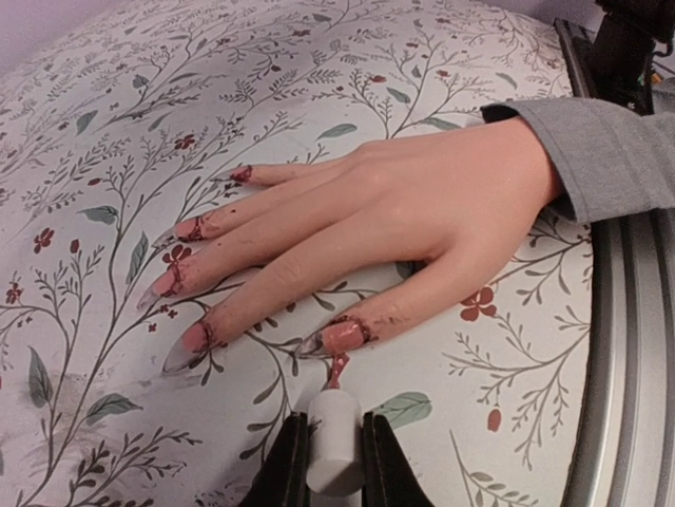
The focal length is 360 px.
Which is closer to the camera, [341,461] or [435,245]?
[341,461]

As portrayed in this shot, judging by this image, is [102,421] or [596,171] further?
[596,171]

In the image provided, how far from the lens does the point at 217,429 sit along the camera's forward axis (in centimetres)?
11.1

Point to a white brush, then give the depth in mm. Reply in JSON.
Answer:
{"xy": [334, 444], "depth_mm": 77}

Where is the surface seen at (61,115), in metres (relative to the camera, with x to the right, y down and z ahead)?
(-0.238, -0.116, 0.237)

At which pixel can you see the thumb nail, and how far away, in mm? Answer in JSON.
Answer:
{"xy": [335, 338], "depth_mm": 120}

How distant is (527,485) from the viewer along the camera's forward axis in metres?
0.096

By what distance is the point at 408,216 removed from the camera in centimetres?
12.8

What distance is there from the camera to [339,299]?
0.142 meters

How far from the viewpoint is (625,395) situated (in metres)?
0.111

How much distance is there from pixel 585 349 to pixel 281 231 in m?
0.138

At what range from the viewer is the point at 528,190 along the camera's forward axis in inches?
5.41

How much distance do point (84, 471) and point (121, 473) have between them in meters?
0.018

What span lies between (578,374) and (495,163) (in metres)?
0.096

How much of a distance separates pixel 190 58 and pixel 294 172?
20.8 centimetres

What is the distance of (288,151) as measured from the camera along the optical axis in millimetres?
194

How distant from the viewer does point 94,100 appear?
0.806 feet

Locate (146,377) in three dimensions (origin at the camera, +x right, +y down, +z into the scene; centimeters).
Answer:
(-7.3, 5.0, 12.1)

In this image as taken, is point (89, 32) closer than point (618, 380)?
No
